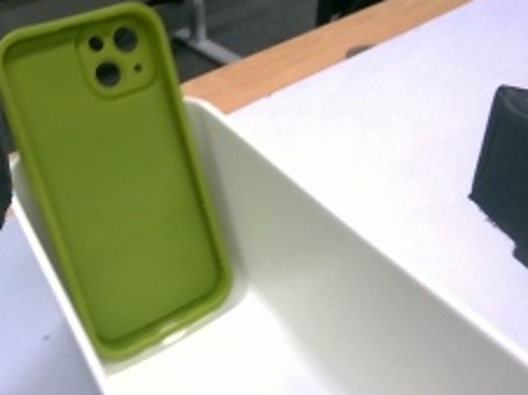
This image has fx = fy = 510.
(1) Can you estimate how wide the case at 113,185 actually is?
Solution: 75mm
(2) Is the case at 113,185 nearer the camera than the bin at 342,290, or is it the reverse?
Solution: The bin
